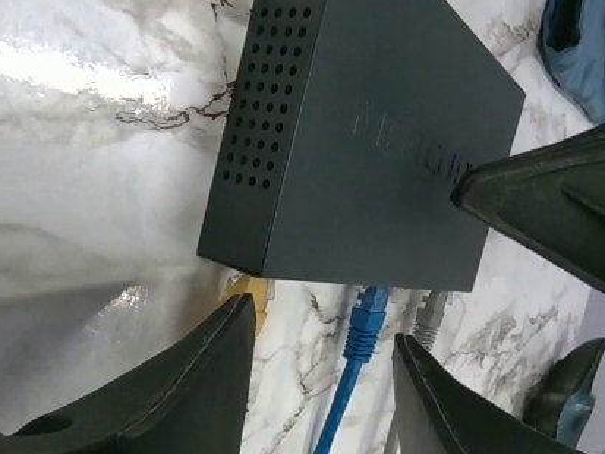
(1) What's the camera's distance to pixel <38, 18>?
[a] 0.059 metres
[b] 0.121 metres
Solution: [b]
(2) Could you estimate how far the yellow plug at pixel <261, 292> is from the camera?
[a] 0.108 metres
[b] 0.263 metres
[c] 0.168 metres
Solution: [c]
(3) What's the spatial distance between the yellow plug at pixel <261, 292> and pixel <586, 106>?
[a] 0.361 metres
[b] 0.199 metres
[c] 0.110 metres
Solution: [a]
(4) How far apart, point to point, are pixel <78, 314> and pixel <27, 100>?
[a] 0.013 metres
[b] 0.025 metres
[c] 0.097 metres
[d] 0.050 metres
Solution: [d]
(5) Quick sanity check: pixel <78, 314> more than 0.29 metres out from the camera?
[a] No
[b] Yes
Solution: [a]
(6) How far into the scene is pixel <27, 100>, counting from the camera?
[a] 0.032 metres
[b] 0.238 metres
[c] 0.062 metres
[d] 0.122 metres
Solution: [d]
(7) Work out how far pixel <570, 148> is from the camera's viewpoint.
[a] 0.071 metres
[b] 0.322 metres
[c] 0.195 metres
[d] 0.118 metres
Solution: [c]
